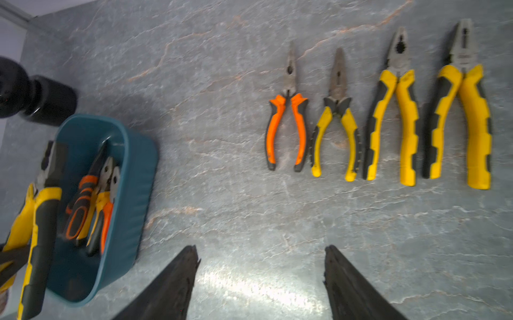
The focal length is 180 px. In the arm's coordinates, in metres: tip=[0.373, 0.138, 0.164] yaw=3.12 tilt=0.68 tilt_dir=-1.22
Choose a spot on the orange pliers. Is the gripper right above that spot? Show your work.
Orange pliers: pixel (298, 101)
Spot straight below the gripper: (290, 215)
Offset right in the picture ≈ 0.016 m
Offset up in the picture ≈ 0.138 m
Picture right, in the arm's axes = (cos(yaw), sin(yaw)) = (cos(3.12), sin(3.12)) = (-1.000, 0.022)
Picture up, in the arm's axes = (-sin(yaw), cos(yaw)) = (-0.022, -1.000)
Move = offset right × picture right + offset up × picture up = 0.016 × (-1.000, 0.022) + 0.138 × (-0.022, -1.000) = (-0.019, -0.138) m
Goal = tip + move = (0.373, 0.138) + (-0.019, -0.138) = (0.354, 0.000) m
Distance to move = √((-0.019)² + (-0.138)²) = 0.139 m
Lined up (within 0.02 m)? 0.139 ≥ 0.02, so no
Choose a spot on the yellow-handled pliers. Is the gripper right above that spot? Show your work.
Yellow-handled pliers: pixel (398, 76)
Spot straight below the gripper: (290, 215)
Offset right in the picture ≈ 0.132 m
Offset up in the picture ≈ 0.157 m
Picture right, in the arm's axes = (cos(yaw), sin(yaw)) = (cos(3.12), sin(3.12)) = (-1.000, 0.022)
Picture up, in the arm's axes = (-sin(yaw), cos(yaw)) = (-0.022, -1.000)
Move = offset right × picture right + offset up × picture up = 0.132 × (-1.000, 0.022) + 0.157 × (-0.022, -1.000) = (-0.135, -0.154) m
Goal = tip + move = (0.373, 0.138) + (-0.135, -0.154) = (0.238, -0.016) m
Distance to move = √((-0.135)² + (-0.154)²) = 0.205 m
Lined up (within 0.02 m)? 0.205 ≥ 0.02, so no
